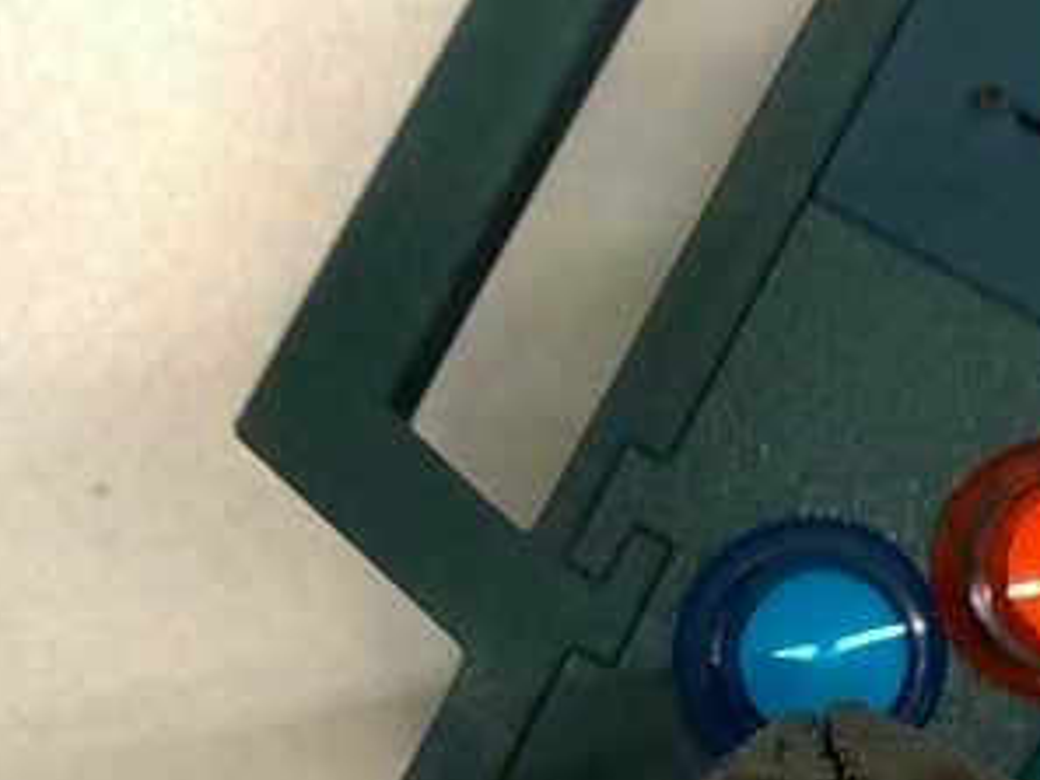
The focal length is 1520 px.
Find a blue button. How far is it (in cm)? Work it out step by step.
Pixel: (821, 645)
Opposite edges: (673, 649), (933, 608)
Size in pixels = √((933 − 673)² + (649 − 608)²) = 263 px
True size ≈ 3.1 cm
Distance = focal length × true size / size in pixels = 1520 × 3.1 / 263 = 17.9 cm
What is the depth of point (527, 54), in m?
0.183
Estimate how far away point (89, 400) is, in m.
0.258
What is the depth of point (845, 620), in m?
0.177
